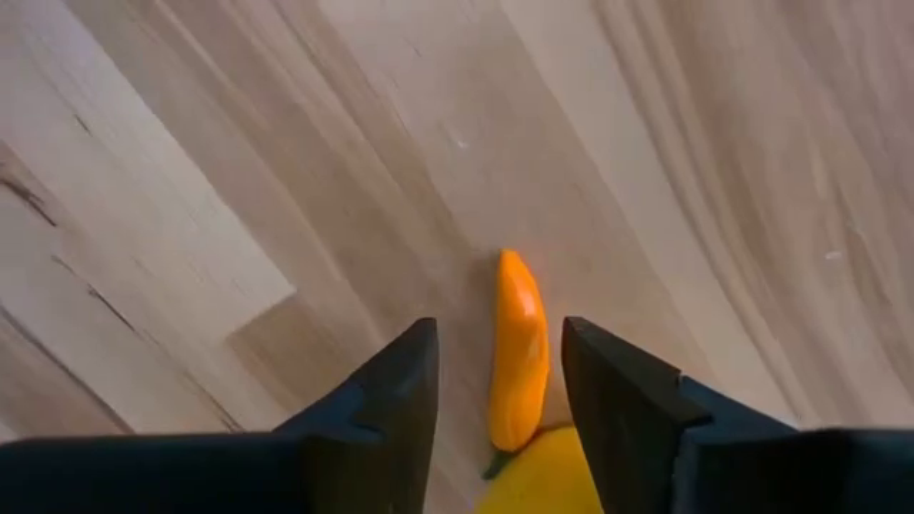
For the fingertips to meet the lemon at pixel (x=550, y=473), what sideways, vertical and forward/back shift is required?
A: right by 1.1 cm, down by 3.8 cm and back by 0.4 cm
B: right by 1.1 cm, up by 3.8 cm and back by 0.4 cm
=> A
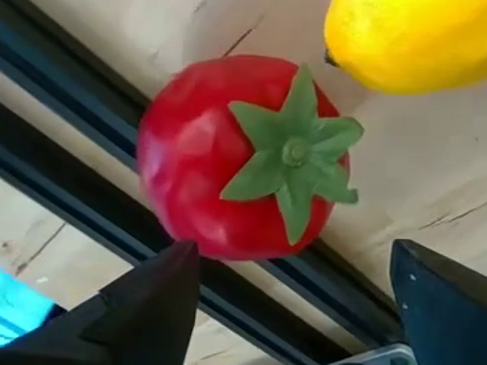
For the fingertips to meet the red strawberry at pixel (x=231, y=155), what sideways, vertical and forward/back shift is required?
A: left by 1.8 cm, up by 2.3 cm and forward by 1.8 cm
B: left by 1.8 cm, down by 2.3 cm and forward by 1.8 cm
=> A
